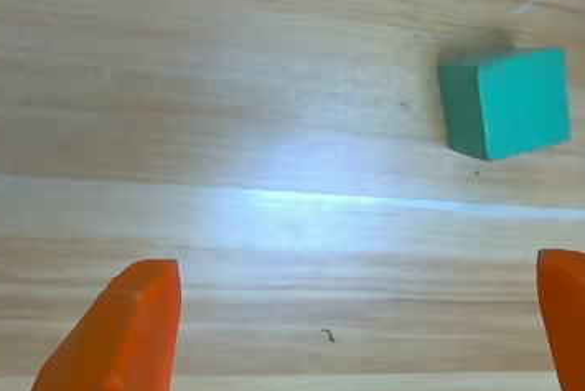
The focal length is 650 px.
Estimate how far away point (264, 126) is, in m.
0.288
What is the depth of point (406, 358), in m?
0.335
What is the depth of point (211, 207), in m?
0.291
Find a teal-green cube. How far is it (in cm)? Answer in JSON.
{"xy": [506, 106], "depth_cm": 26.8}
